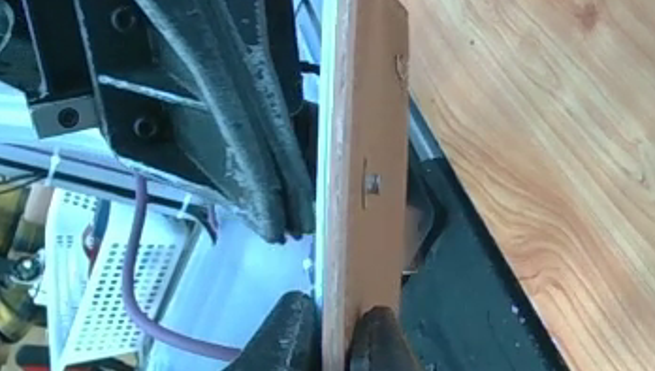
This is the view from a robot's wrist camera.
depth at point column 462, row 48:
19.4 inches
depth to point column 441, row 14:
20.9 inches
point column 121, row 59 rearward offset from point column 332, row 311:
3.8 inches
